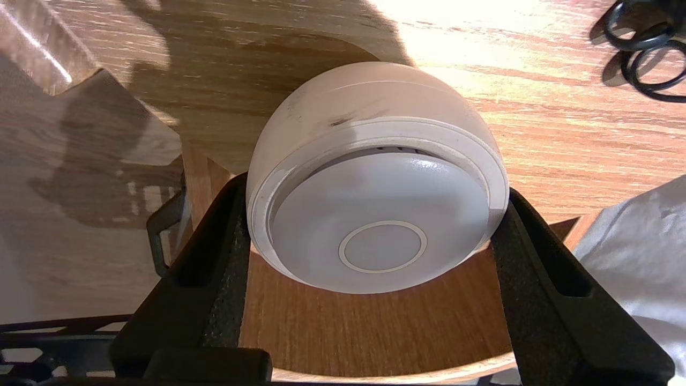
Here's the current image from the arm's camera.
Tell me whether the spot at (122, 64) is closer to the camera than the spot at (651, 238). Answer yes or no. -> yes
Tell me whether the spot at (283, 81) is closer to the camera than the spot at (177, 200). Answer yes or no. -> yes
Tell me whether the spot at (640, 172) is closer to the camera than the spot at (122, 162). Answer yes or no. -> yes
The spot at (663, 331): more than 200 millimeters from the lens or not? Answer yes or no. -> yes
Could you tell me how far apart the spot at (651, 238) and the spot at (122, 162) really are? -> 985 millimeters
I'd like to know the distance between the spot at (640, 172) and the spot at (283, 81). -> 187 millimeters
